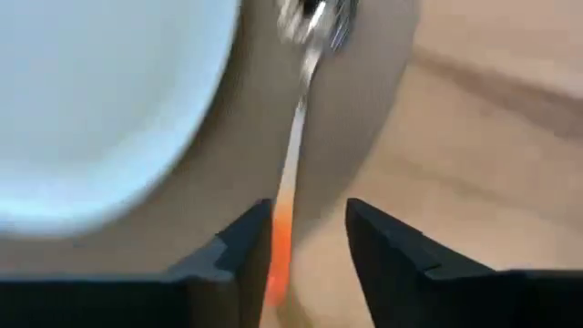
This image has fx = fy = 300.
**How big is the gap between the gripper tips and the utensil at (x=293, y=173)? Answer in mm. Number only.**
41

